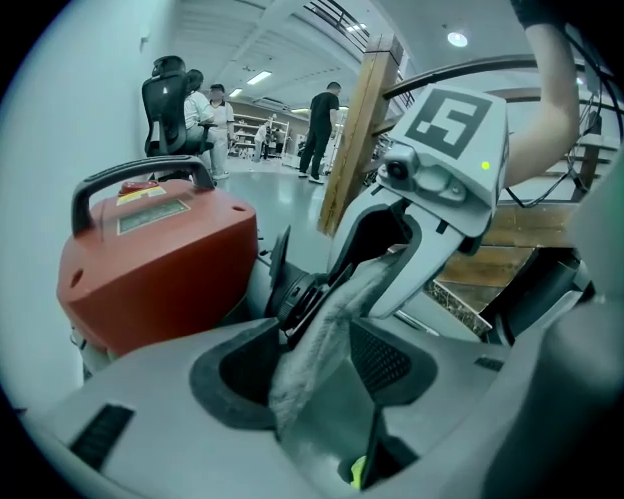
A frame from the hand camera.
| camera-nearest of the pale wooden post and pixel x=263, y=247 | Pixel x=263, y=247 |
